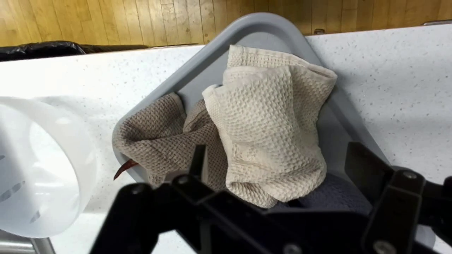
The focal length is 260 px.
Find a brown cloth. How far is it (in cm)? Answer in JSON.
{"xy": [169, 147], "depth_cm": 28.9}
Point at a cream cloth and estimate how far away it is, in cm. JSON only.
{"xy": [271, 133], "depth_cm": 25.6}
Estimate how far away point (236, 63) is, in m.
0.32
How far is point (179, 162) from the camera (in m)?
0.29
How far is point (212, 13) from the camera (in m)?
1.15
